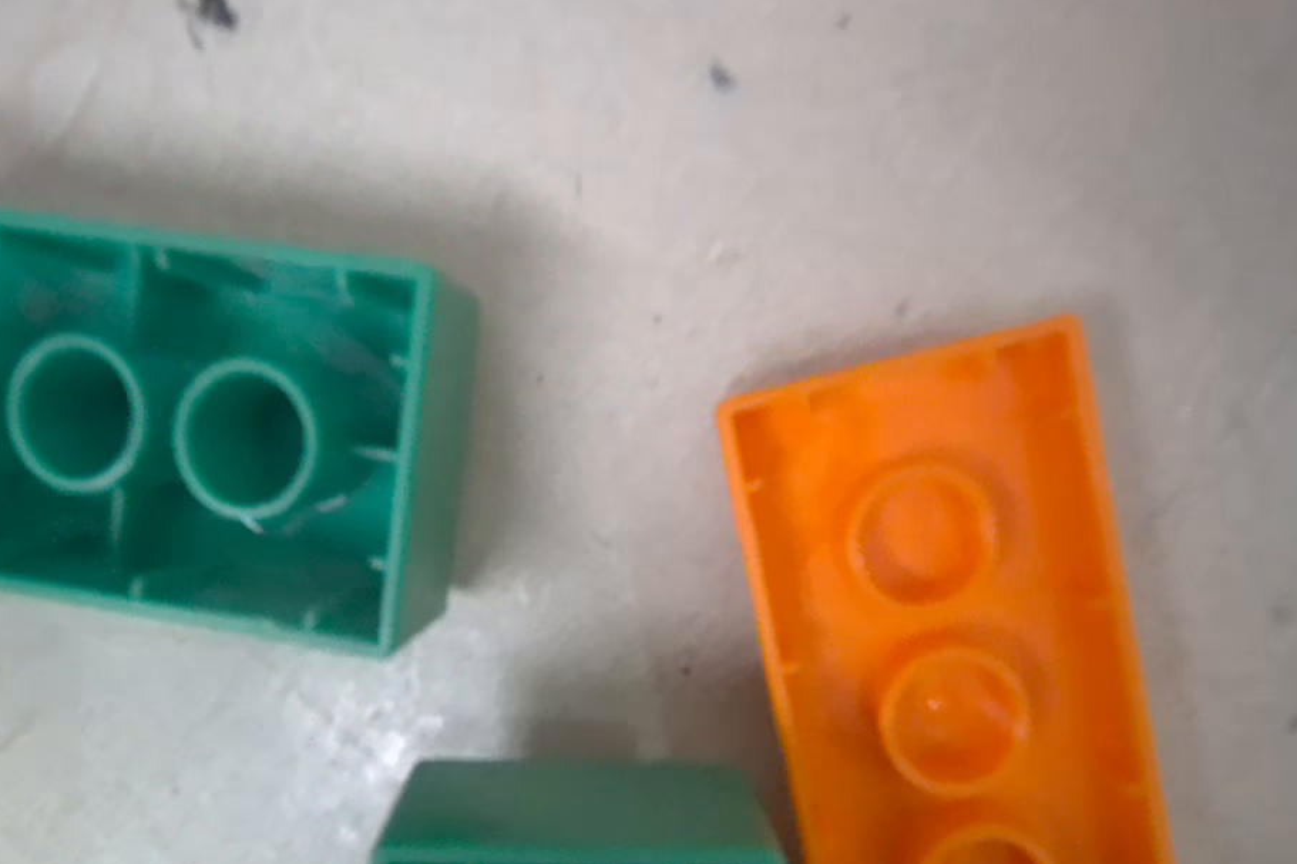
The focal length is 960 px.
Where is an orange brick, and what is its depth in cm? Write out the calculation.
Position in the image: (919, 473)
Edge pixels: (786, 749), (1140, 682)
Size in pixels = √((1140 - 786)² + (749 - 682)²) = 360 px
Real size ≈ 3.2 cm
Distance from the camera = focal length · real size / size in pixels = 960 · 3.2 / 360 = 8.5 cm
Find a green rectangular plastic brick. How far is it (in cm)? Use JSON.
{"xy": [141, 420], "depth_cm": 8.5}
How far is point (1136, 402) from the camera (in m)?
0.095
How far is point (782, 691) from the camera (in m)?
0.092
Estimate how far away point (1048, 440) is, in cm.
9.0
